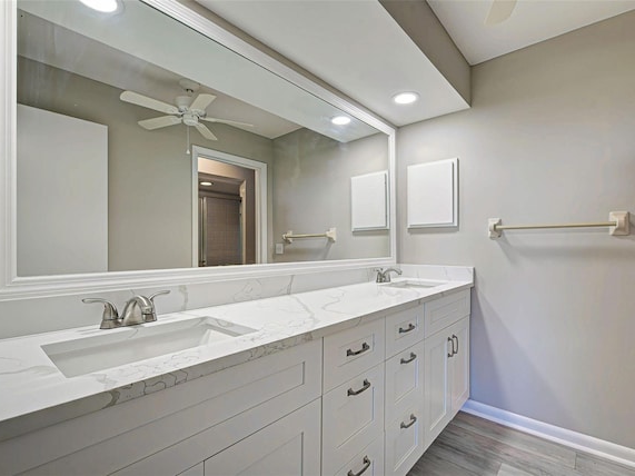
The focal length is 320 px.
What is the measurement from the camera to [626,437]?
5.25 feet

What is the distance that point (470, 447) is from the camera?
1.76 m

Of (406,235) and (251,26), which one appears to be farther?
(406,235)

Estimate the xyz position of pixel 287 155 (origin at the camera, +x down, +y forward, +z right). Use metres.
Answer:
(-0.48, 1.87, -0.17)

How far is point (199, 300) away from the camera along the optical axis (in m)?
1.35

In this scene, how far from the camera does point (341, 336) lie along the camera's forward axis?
1.11m

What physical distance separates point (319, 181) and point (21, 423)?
5.89ft

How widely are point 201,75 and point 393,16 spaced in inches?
34.2

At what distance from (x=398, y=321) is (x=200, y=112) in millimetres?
1272

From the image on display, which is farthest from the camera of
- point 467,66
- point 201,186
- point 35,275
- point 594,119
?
point 467,66

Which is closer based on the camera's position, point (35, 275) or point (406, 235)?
point (35, 275)

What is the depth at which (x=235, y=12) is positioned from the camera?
4.49 feet

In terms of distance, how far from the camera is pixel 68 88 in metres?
1.09

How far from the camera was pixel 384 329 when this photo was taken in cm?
132

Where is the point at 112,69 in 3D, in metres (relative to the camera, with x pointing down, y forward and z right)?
(-0.61, 1.20, -0.74)

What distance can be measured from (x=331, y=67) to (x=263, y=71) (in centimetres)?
39

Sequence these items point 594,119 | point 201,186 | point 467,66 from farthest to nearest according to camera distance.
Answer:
point 467,66 > point 594,119 > point 201,186

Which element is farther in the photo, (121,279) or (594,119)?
(594,119)

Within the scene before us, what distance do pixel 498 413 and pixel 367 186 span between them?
177 cm

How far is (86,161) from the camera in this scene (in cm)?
113

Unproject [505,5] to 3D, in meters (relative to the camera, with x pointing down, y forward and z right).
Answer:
(-0.89, 1.19, 0.72)

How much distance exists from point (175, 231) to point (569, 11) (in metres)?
2.29

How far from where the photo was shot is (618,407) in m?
1.62
